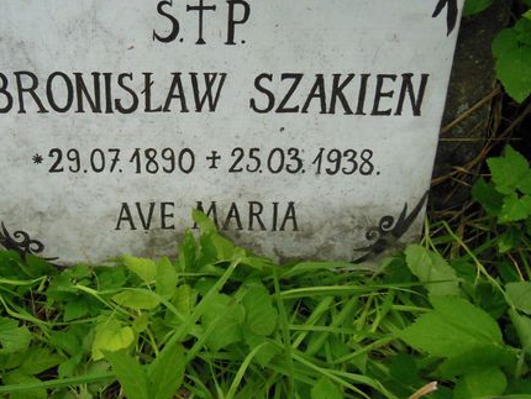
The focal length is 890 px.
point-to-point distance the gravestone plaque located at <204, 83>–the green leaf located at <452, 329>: 10in
